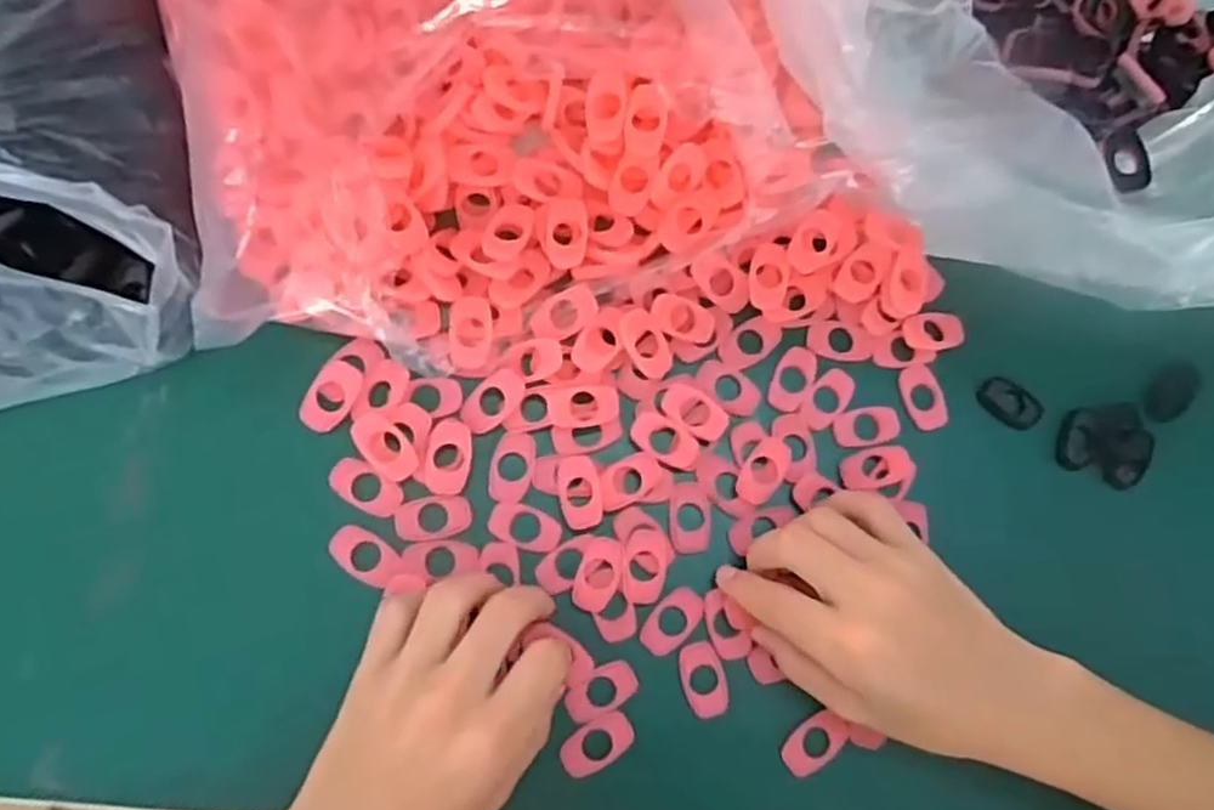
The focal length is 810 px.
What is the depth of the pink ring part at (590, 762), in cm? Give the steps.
Opposite edges: (562, 766), (631, 722)
Real size ~ 3.6 cm
Apparent size = sqrt((631 - 562)**2 + (766 - 722)**2) = 82 px
Depth = focal length * real size / apparent size = 810 * 3.6 / 82 = 35.6 cm
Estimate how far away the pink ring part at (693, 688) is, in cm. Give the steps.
Opposite edges: (693, 642), (714, 717)
Real size ~ 3.5 cm
Apparent size = sqrt((714 - 693)**2 + (717 - 642)**2) = 78 px
Depth = focal length * real size / apparent size = 810 * 3.5 / 78 = 36.3 cm
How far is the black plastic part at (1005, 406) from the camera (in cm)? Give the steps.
Opposite edges: (980, 383), (1036, 423)
Real size ~ 3.4 cm
Apparent size = sqrt((1036 - 980)**2 + (423 - 383)**2) = 69 px
Depth = focal length * real size / apparent size = 810 * 3.4 / 69 = 39.9 cm
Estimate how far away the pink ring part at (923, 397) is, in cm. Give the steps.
Opposite edges: (912, 364), (933, 430)
Real size ~ 3.4 cm
Apparent size = sqrt((933 - 912)**2 + (430 - 364)**2) = 69 px
Depth = focal length * real size / apparent size = 810 * 3.4 / 69 = 39.9 cm
